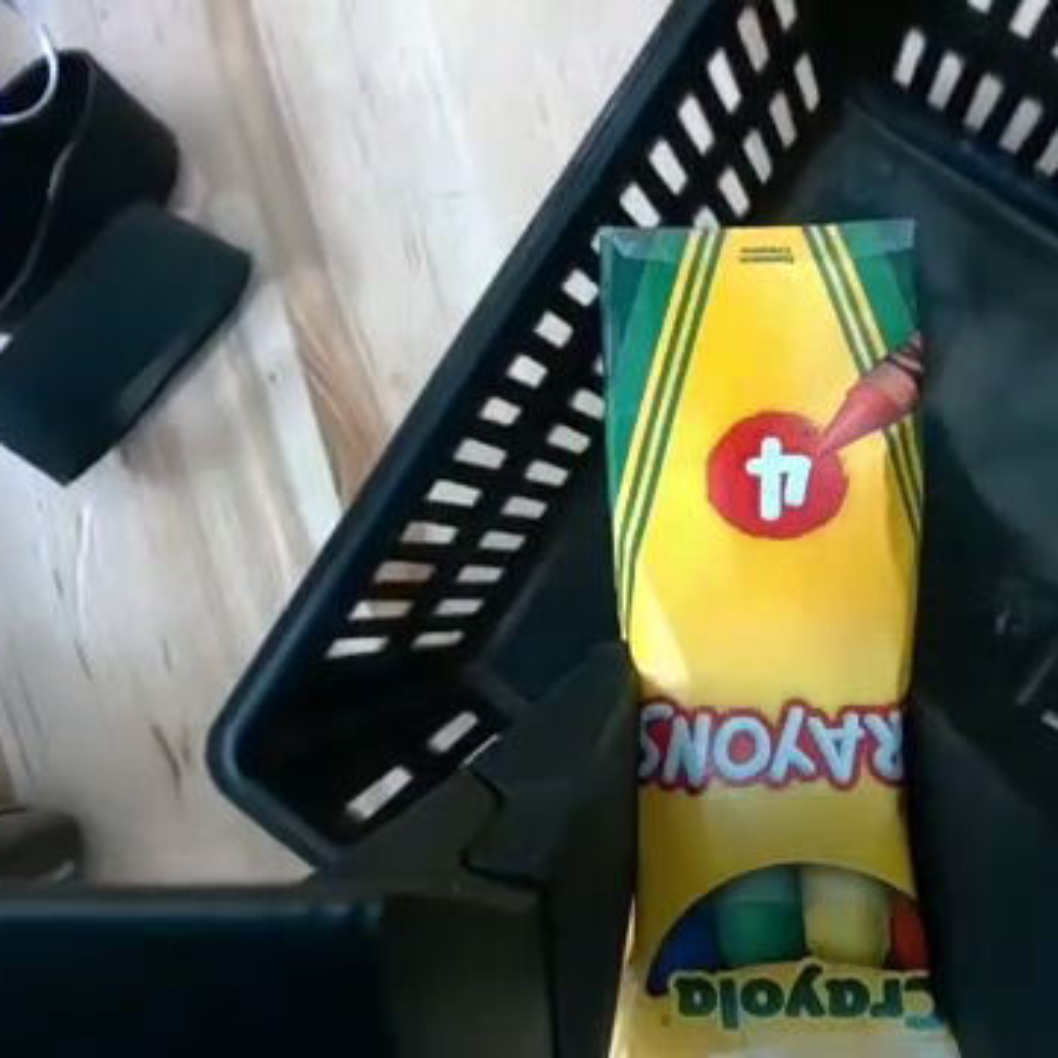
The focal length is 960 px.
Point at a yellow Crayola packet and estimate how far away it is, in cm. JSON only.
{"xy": [756, 312], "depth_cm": 10.6}
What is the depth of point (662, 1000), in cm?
8.6
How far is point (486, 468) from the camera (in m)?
0.142
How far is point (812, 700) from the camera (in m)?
0.089
